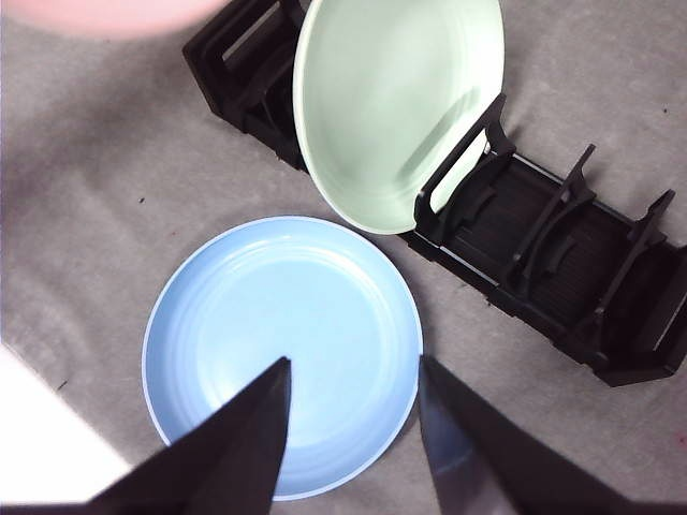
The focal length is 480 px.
Range to the blue plate seen at 284,348 (centimetres)? Tell me briefly. -> 37 centimeters from the camera.
Relative to the camera, is the rack seen at 558,269 farther off than the spot at 642,370? -> Yes
Please tell me the depth of the spot at 114,409 as seen from the camera. Use centimetres. Tell me briefly. -> Depth: 36 centimeters.
